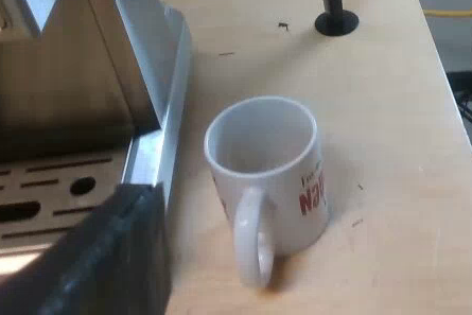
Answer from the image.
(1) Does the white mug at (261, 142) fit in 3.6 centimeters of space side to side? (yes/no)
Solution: No
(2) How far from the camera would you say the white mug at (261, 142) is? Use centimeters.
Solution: Depth: 51.7 centimeters.
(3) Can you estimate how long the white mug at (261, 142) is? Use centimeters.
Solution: Approximately 12.0 centimeters.
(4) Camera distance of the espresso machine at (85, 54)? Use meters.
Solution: I'd estimate 0.490 meters.
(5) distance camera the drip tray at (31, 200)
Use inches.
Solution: Roughly 19.2 inches.
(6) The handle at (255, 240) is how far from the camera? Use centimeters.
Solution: About 42.4 centimeters.
